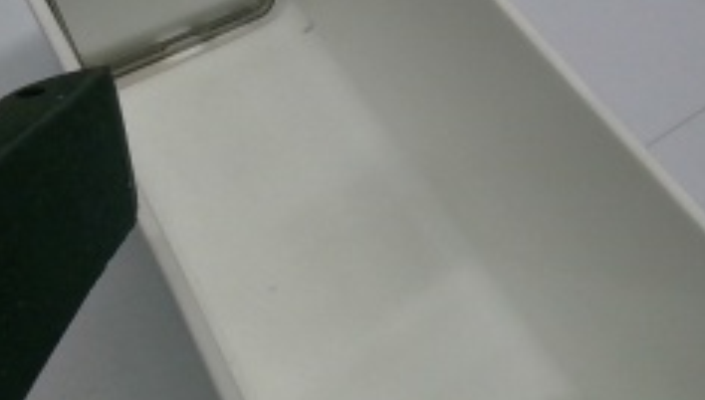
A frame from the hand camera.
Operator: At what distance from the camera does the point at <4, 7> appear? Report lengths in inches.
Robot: 9.9 inches.
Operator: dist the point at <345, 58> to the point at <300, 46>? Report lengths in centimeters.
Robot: 2.3 centimeters.
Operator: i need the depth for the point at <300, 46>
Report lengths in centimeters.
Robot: 25.0 centimeters.
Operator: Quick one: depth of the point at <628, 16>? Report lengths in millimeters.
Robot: 279 millimeters.
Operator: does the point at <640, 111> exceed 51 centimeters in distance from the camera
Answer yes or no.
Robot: No.
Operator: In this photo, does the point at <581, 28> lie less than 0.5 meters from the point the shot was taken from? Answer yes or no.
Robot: Yes.
